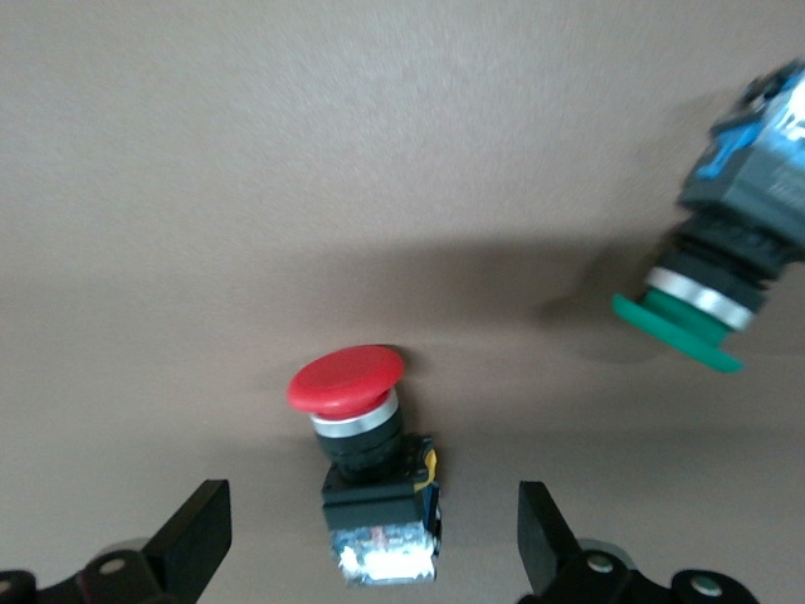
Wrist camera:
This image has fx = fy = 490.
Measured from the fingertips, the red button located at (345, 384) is 4 centimeters away.
